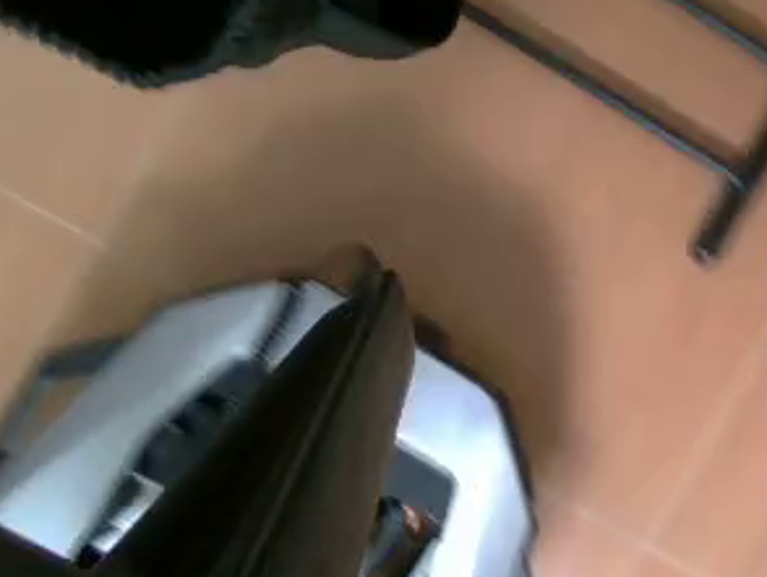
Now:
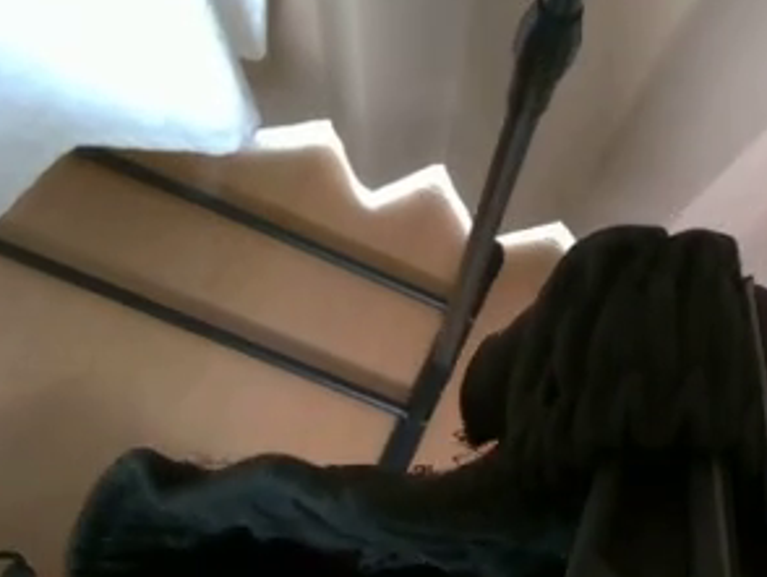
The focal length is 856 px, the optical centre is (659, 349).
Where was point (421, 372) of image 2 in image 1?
[754, 137]
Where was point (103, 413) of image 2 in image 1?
[462, 134]
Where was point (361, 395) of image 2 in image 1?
[692, 151]
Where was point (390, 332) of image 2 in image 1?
[726, 87]
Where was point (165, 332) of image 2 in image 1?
[520, 61]
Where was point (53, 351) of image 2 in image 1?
[423, 66]
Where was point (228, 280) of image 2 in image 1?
[580, 13]
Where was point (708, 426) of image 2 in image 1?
moved
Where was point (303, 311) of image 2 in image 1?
[648, 56]
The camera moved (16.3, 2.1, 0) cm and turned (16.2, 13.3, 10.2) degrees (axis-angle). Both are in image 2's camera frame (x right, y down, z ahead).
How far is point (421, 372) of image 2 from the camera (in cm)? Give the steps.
In image 1: (754, 137)
Lens distortion: small
With the camera's turn undone = (754, 137) rotated by (-16.2, -13.3, -10.2) degrees = (537, 387)
Parallax in x = 537 − 421 = 116 px
Pixels from centre = 537 − 659 = -122 px
Depth = (focal length × move right − pixels from centre × move ahead) / parallax = (856 × 16.3 − (-122) × 0) / 116 = (13952.8 − 0) / 116 = 13952.8 / 116 = 120.3 cm
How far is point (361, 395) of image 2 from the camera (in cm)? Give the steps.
In image 1: (692, 151)
Lens distortion: small
With the camera's turn undone = (692, 151) rotated by (-16.2, -13.3, -10.2) degrees = (478, 410)
Parallax in x = 478 − 361 = 117 px
Pixels from centre = 478 − 659 = -181 px
Depth = (focal length × move right − pixels from centre × move ahead) / parallax = (856 × 16.3 − (-181) × 0) / 117 = (13952.8 − 0) / 117 = 13952.8 / 117 = 119.3 cm
